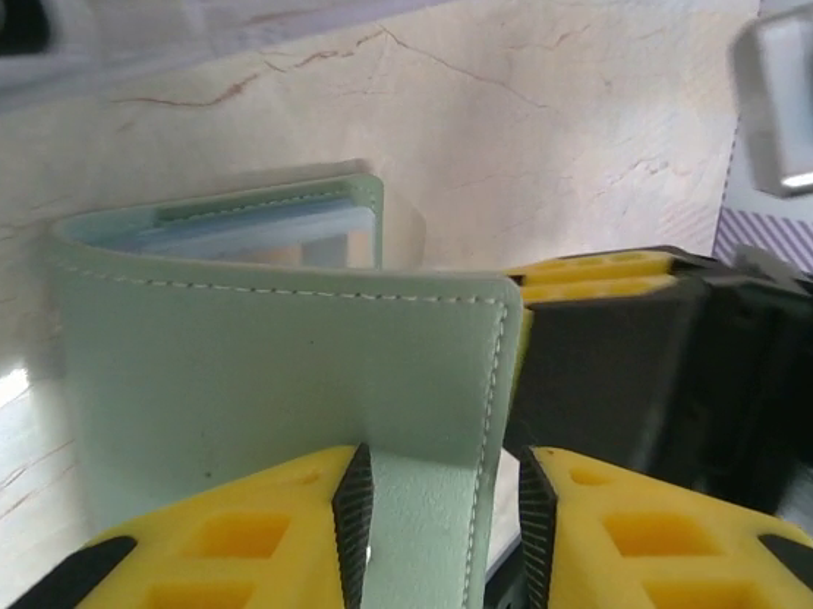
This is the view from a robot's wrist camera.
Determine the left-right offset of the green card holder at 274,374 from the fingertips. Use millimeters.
Probably 28 mm to the left.
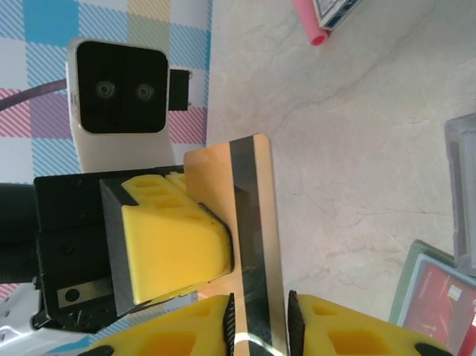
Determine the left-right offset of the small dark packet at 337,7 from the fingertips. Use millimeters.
Probably 83 mm to the right.
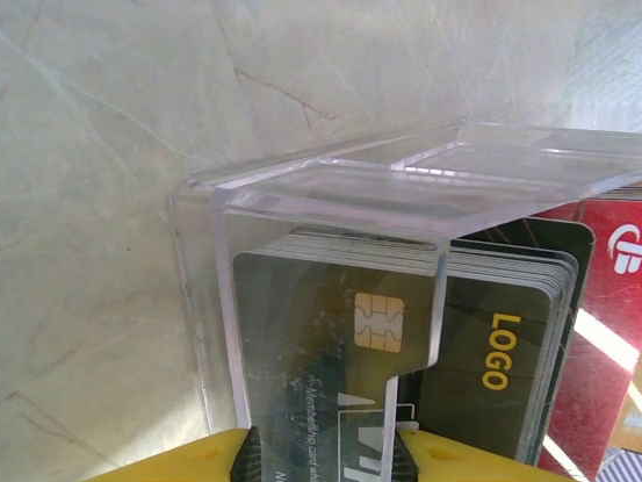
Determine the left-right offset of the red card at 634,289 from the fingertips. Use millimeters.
Probably 65 mm to the right.
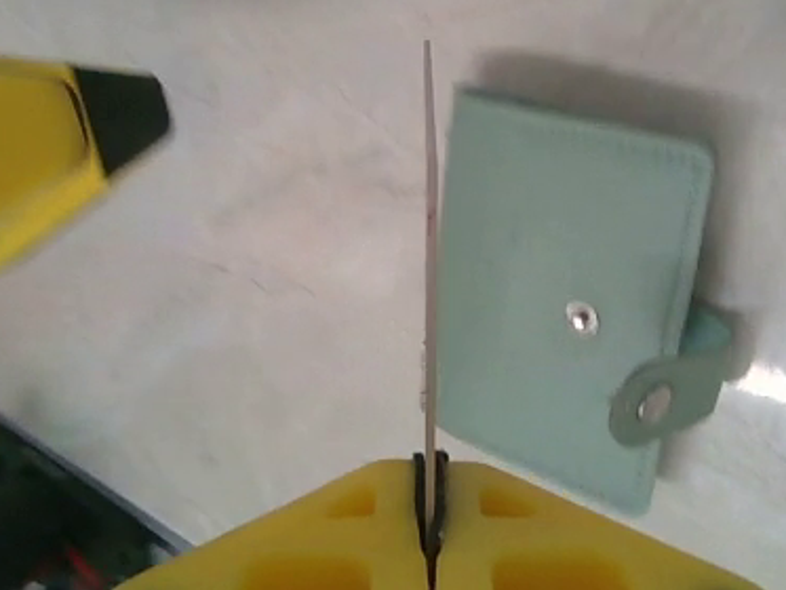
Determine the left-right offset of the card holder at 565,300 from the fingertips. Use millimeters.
Probably 37 mm to the right.
